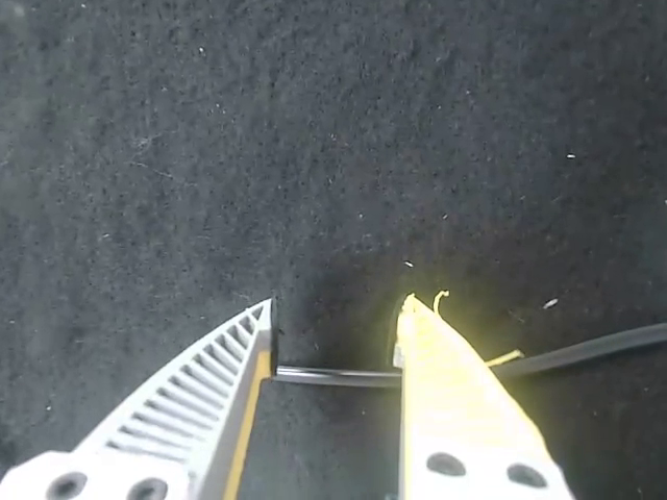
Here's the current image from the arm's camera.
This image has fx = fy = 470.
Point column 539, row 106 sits 0.134 m from the camera.
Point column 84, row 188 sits 0.156 m from the camera.
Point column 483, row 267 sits 0.132 m from the camera.
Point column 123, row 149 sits 0.155 m from the camera.
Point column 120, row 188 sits 0.154 m from the camera.
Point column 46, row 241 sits 0.156 m from the camera.
